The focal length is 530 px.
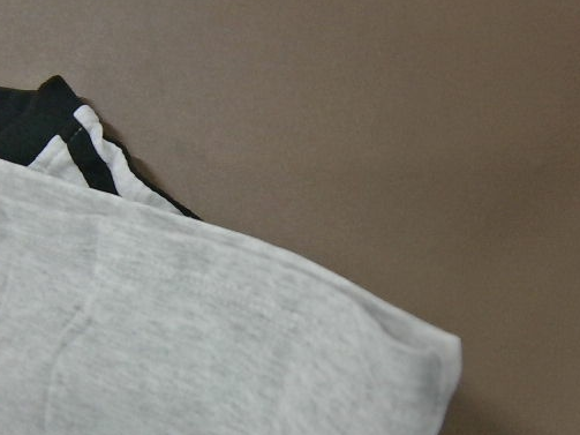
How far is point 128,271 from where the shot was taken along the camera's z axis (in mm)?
204

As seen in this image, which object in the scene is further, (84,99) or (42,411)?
(84,99)

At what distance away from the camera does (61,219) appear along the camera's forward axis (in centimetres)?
21.4

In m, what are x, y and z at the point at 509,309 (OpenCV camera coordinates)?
(0.077, 0.033, 0.188)

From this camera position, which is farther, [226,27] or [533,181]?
[226,27]

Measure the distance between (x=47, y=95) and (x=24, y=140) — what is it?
0.022m

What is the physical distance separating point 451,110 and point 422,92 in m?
0.013

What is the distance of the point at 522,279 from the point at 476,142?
0.174ft

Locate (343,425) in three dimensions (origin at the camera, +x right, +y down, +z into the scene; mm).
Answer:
(16, 65, 164)

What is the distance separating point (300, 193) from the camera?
20.9 centimetres

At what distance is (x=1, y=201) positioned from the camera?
22.2cm

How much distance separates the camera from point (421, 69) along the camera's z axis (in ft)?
0.694

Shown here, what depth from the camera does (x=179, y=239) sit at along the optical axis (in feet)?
0.653

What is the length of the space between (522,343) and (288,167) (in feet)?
0.350

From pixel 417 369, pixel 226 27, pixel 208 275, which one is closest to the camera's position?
pixel 417 369

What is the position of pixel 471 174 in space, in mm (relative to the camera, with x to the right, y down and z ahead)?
(67, -16, 200)

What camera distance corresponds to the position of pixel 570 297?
0.186m

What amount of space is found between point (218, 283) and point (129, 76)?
0.103 metres

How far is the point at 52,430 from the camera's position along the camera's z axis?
0.656ft

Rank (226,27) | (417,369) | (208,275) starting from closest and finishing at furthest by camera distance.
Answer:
1. (417,369)
2. (208,275)
3. (226,27)

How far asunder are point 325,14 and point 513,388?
161 millimetres

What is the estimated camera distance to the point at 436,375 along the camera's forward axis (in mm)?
159
